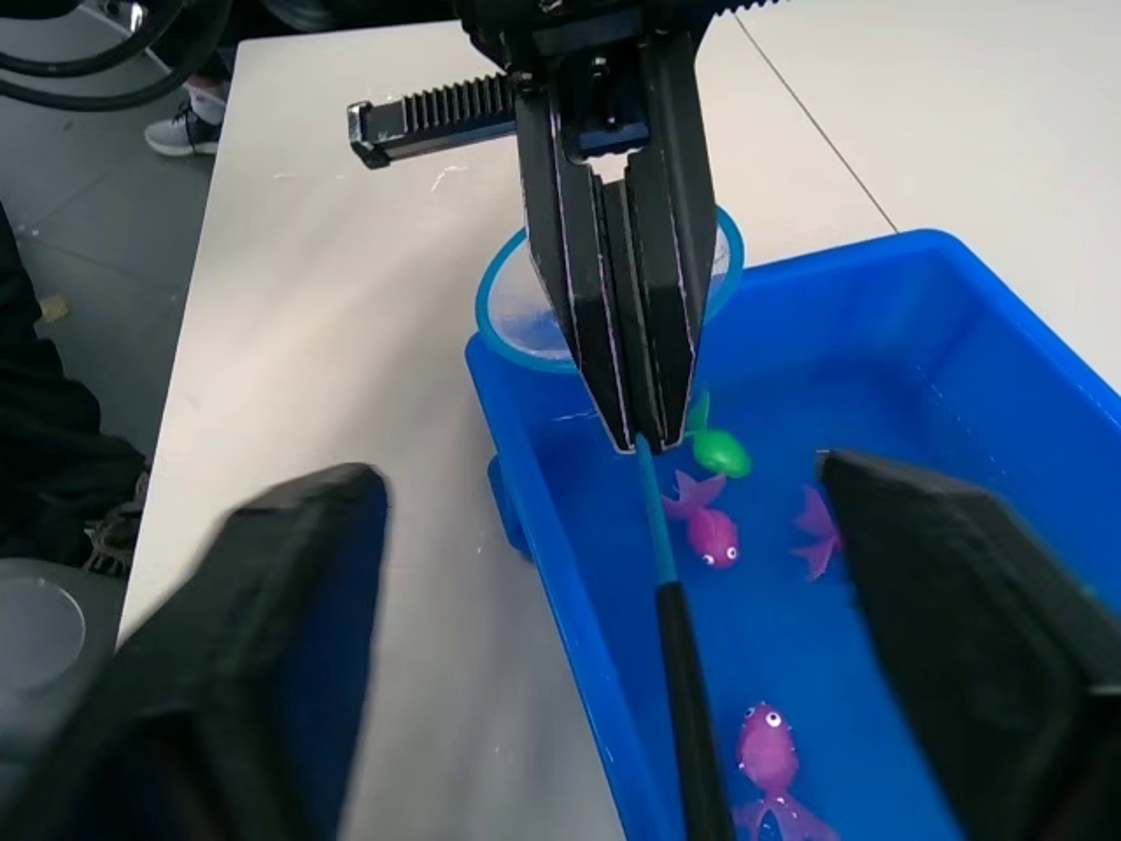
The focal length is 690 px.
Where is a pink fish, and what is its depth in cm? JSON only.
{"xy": [713, 535], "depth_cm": 24.6}
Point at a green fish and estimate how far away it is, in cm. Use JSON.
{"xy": [719, 451], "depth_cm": 26.3}
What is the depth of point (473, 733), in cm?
22.5
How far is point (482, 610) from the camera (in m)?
0.247
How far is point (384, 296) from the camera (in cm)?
35.7
